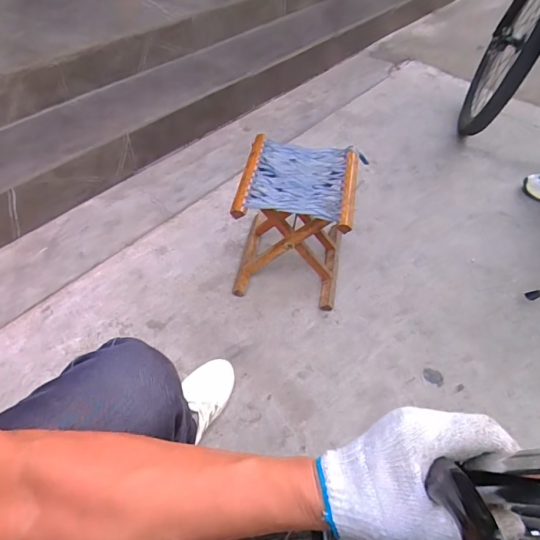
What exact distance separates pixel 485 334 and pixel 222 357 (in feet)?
2.041

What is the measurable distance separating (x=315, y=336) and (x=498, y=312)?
46.3 cm

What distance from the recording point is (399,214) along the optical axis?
1.291 m

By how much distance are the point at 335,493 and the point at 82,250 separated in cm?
110.3

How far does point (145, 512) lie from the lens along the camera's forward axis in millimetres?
295

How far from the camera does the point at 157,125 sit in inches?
55.29

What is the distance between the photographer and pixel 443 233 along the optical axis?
1.238 metres

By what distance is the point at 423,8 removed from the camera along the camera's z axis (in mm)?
2092

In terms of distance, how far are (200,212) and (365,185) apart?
0.525m

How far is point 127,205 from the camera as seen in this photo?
1.317 metres

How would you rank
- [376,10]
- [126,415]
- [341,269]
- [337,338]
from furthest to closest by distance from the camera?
[376,10] > [341,269] > [337,338] > [126,415]

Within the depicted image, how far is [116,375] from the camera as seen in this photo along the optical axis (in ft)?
1.246

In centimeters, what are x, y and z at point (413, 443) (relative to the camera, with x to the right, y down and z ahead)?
(9.7, 11.7, 28.8)

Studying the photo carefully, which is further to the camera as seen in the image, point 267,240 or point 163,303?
point 267,240

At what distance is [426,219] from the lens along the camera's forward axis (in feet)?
4.193

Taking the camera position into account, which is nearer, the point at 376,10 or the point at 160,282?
the point at 160,282

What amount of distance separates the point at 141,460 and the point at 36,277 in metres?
0.960

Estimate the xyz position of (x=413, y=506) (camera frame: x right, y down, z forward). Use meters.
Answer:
(0.094, 0.155, 0.280)

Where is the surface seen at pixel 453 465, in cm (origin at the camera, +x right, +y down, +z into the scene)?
(11.7, 12.4, 27.2)

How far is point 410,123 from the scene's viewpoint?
156.1 cm

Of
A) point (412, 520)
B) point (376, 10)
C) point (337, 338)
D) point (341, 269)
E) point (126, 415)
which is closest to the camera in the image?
point (412, 520)

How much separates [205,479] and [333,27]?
6.752ft

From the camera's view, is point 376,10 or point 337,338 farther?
point 376,10
